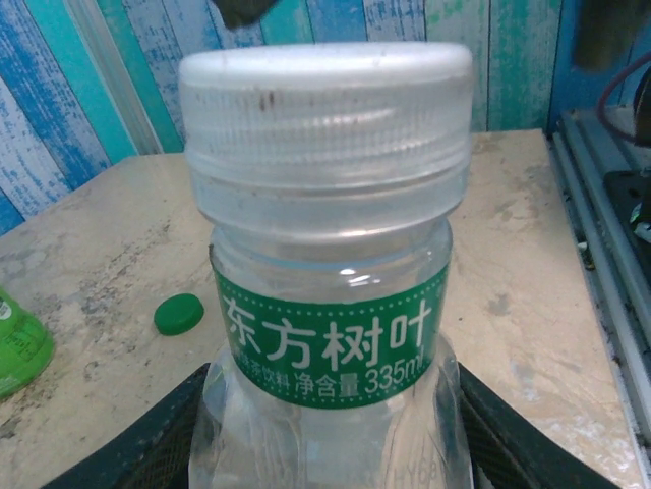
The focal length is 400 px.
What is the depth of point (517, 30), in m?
0.506
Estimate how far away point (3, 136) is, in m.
0.573
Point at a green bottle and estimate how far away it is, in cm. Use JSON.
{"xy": [25, 340], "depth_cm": 29.9}
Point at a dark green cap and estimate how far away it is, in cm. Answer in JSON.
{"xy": [179, 313], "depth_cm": 32.7}
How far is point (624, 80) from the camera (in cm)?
50.5
